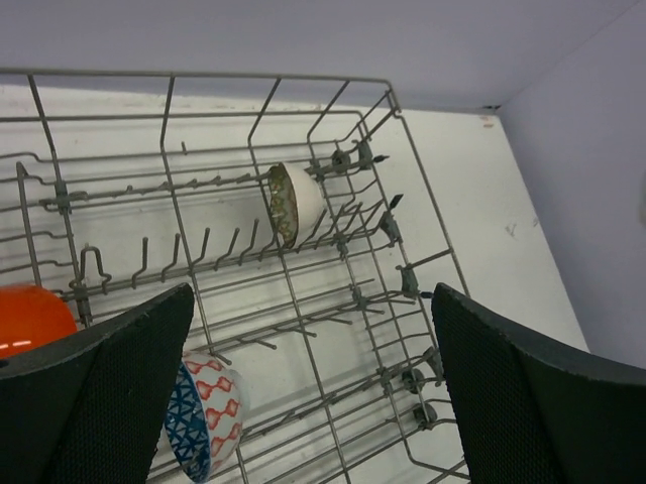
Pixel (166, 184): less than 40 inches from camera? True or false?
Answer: true
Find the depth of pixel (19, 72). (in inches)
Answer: Close to 11.5 inches.
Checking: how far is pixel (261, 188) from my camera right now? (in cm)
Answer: Estimated at 50.6 centimetres.
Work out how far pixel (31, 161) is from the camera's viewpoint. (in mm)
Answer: The depth is 421 millimetres.
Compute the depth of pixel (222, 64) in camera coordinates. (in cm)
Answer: Maybe 51.3 centimetres.
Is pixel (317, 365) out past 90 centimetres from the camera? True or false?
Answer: false
